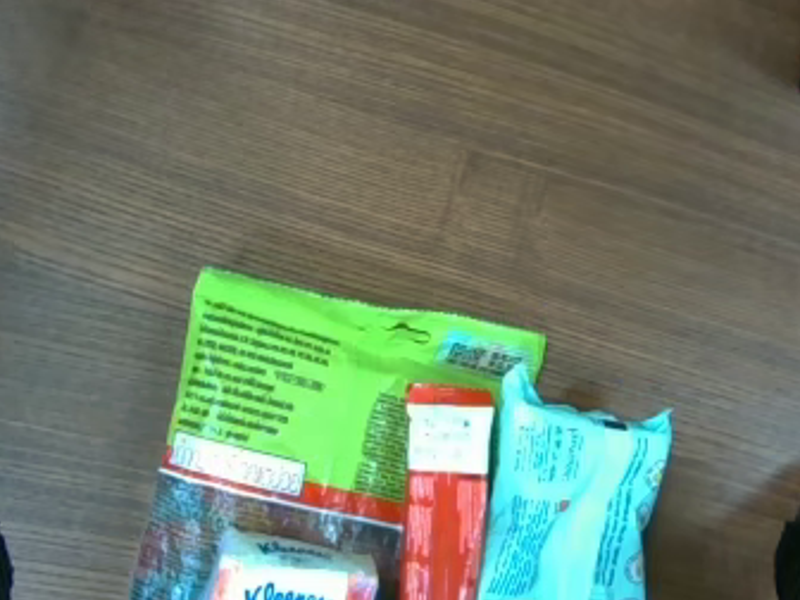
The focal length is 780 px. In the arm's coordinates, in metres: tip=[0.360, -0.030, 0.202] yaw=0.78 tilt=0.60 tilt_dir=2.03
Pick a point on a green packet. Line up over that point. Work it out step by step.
Green packet: pixel (303, 358)
Spot straight below the gripper: (280, 424)
Gap right in the image: about 0.008 m
Gap up in the image: about 0.024 m
Image right, in the arm's axes = (cos(yaw), sin(yaw)) = (cos(0.78), sin(0.78)) = (0.711, 0.703)
Image up, in the arm's axes = (-sin(yaw), cos(yaw)) = (-0.703, 0.711)
Move = gap right * image right + gap up * image up = 0.008 * (0.711, 0.703) + 0.024 * (-0.703, 0.711) = (-0.011, 0.023) m
New position = tip + move = (0.360, -0.030) + (-0.011, 0.023) = (0.349, -0.007) m
Distance to move = sqrt((-0.011)^2 + 0.023^2) = 0.025 m
Lined up already (within 0.02 m)? 0.025 >= 0.02, so no
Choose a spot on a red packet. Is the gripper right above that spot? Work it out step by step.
Red packet: pixel (451, 413)
Spot straight below the gripper: (280, 424)
Gap right in the image: about 0.063 m
Gap up in the image: about 0.004 m
Image right, in the arm's axes = (cos(yaw), sin(yaw)) = (cos(0.78), sin(0.78)) = (0.711, 0.703)
Image up, in the arm's axes = (-sin(yaw), cos(yaw)) = (-0.703, 0.711)
Move = gap right * image right + gap up * image up = 0.063 * (0.711, 0.703) + 0.004 * (-0.703, 0.711) = (0.042, 0.047) m
New position = tip + move = (0.360, -0.030) + (0.042, 0.047) = (0.402, 0.017) m
Distance to move = sqrt(0.042^2 + 0.047^2) = 0.063 m
Lined up (within 0.02 m)? 0.063 >= 0.02, so no
